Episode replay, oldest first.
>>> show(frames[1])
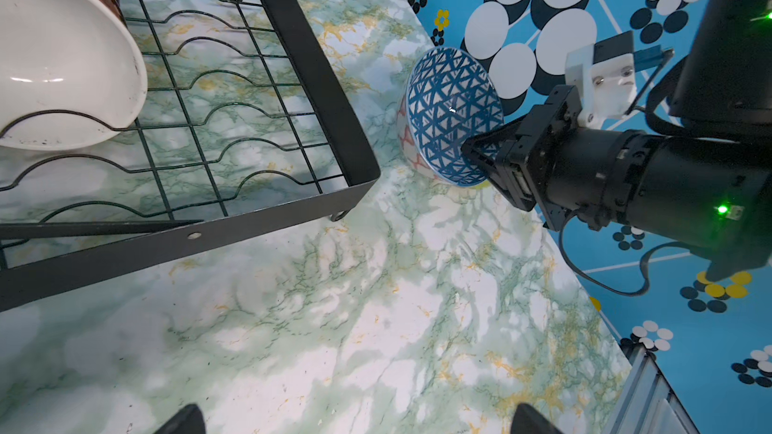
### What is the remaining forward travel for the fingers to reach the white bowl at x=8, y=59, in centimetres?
~17.3cm

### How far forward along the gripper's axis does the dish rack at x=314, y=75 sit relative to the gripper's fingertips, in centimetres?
~29.5cm

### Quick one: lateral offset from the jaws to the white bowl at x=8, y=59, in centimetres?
22.6cm left

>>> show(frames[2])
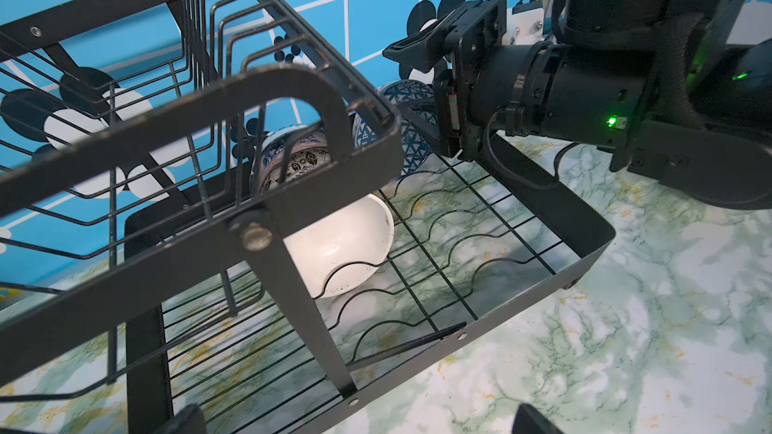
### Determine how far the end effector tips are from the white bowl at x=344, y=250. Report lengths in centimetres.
~25.1cm

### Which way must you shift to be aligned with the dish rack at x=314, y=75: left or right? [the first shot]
left

